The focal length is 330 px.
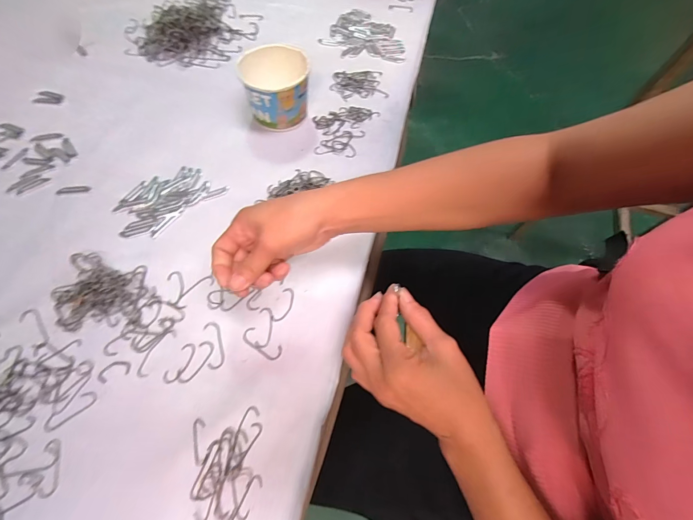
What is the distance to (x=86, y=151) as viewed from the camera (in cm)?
44.6

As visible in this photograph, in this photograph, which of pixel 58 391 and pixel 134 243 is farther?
pixel 134 243

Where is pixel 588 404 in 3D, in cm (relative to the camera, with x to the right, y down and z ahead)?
(17.7, 10.6, 24.4)

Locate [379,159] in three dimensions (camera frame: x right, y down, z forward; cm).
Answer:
(4.7, -14.2, 46.7)

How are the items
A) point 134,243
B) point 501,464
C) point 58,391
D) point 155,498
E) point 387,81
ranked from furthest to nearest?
point 387,81
point 134,243
point 58,391
point 155,498
point 501,464

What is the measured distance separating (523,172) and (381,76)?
0.352 meters

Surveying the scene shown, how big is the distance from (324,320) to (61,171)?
15.48 inches

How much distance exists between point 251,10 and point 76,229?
0.494 meters

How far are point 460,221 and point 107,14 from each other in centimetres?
71.8

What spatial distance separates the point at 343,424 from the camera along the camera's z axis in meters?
0.411

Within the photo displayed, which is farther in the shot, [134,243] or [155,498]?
[134,243]

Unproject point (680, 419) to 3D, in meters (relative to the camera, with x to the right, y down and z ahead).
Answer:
(0.162, 0.077, 0.161)

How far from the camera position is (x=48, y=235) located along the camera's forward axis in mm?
389

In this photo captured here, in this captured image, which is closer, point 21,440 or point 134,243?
point 21,440

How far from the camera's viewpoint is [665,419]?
166 millimetres

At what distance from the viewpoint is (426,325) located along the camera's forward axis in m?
0.262

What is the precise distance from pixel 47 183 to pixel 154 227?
0.514 ft

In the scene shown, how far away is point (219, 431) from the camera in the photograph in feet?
0.995

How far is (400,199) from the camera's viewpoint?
292 mm

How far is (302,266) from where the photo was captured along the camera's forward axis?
1.253ft

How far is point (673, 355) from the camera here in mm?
171

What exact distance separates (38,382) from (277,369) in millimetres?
225

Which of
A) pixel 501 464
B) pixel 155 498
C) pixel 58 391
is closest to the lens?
pixel 501 464
